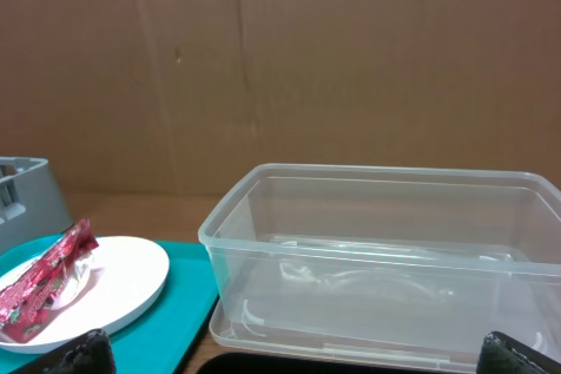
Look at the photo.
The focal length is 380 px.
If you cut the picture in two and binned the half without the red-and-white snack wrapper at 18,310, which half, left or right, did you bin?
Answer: Right
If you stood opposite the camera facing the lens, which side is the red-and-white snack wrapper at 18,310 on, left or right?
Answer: Right
